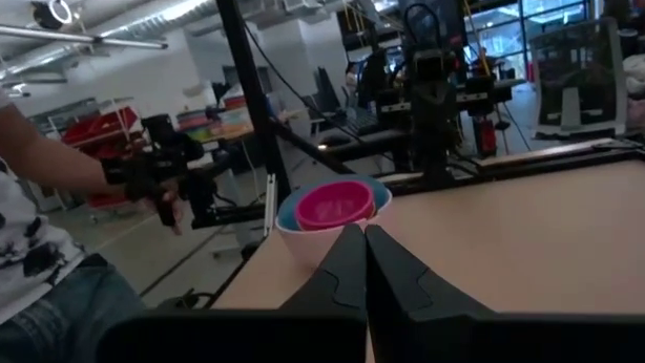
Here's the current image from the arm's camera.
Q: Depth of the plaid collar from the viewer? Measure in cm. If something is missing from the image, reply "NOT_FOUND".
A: NOT_FOUND
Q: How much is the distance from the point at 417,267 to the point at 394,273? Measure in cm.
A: ~0.6 centimetres.
